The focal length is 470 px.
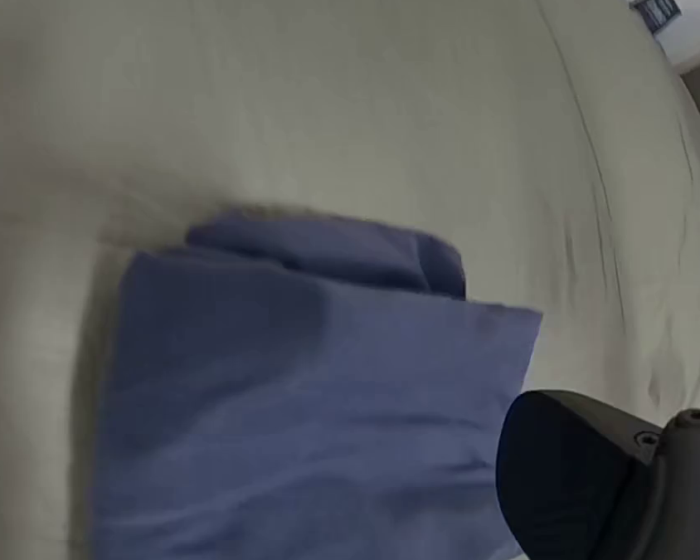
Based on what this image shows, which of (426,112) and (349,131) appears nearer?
(349,131)

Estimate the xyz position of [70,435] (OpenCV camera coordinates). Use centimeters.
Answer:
(-9.4, 6.1, 14.4)

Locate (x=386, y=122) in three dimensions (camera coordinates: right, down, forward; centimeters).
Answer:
(2.4, -9.0, 26.5)

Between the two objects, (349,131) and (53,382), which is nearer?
(53,382)

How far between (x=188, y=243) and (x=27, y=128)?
3.19 inches

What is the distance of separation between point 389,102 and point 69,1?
7.37 inches

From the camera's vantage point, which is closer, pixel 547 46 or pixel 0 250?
pixel 0 250

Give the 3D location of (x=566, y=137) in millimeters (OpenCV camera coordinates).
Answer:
(218, -127, 426)

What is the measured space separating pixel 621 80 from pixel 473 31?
460 mm

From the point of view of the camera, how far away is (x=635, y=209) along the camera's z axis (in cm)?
53.8

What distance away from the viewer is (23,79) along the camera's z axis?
14.1 cm

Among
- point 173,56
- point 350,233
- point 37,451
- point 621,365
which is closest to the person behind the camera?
point 37,451

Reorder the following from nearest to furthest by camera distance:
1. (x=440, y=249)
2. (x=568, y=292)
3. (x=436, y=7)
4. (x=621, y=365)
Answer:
(x=440, y=249)
(x=436, y=7)
(x=568, y=292)
(x=621, y=365)

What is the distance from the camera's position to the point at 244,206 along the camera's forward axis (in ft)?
0.664

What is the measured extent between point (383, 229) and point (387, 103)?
0.079 meters

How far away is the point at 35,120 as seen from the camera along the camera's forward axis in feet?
0.477

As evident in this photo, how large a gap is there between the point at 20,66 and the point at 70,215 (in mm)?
66

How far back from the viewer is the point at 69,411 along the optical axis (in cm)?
14.5

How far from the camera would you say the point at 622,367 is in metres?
0.438

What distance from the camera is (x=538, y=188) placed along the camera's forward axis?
36.6 centimetres

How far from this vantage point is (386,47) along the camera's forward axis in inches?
10.85

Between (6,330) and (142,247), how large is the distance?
62 mm

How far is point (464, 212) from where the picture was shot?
299mm
